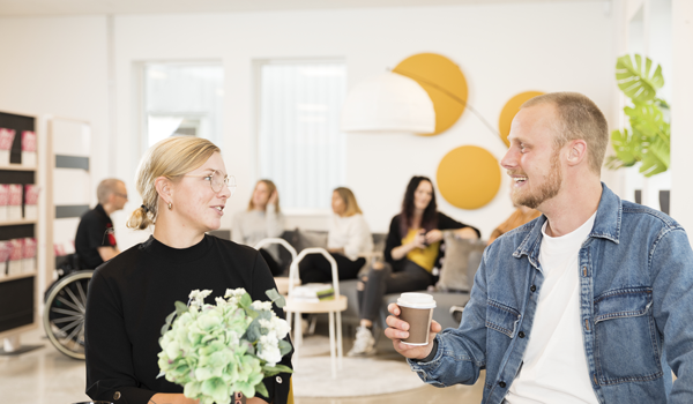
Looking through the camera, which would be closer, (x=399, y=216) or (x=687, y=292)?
(x=687, y=292)

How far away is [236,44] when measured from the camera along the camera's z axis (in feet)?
21.5

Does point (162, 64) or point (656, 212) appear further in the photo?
point (162, 64)

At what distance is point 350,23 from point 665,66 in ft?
10.0

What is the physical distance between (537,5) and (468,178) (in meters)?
1.81

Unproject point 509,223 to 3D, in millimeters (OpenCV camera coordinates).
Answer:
(1144, 150, 4305)

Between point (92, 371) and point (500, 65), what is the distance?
5339 mm

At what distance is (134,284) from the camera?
162cm

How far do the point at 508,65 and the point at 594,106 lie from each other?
483cm

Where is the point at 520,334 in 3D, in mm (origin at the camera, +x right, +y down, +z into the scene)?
(420, 320, 1487)

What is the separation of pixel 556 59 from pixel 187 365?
5.71m

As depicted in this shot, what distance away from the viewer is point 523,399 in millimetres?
1460

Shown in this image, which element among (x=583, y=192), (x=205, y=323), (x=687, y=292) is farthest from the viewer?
(x=583, y=192)

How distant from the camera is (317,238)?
19.9 ft

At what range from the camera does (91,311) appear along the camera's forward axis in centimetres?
157

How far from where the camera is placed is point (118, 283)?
1.60 meters

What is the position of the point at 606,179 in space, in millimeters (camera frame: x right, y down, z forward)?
(2516, -218, 5941)

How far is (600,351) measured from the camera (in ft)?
4.49

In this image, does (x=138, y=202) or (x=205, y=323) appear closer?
(x=205, y=323)

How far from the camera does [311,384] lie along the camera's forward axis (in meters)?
3.89

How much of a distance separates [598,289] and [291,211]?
539 cm

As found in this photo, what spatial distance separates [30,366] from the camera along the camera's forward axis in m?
4.36

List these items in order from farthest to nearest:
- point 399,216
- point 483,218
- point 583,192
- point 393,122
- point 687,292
point 483,218
point 399,216
point 393,122
point 583,192
point 687,292
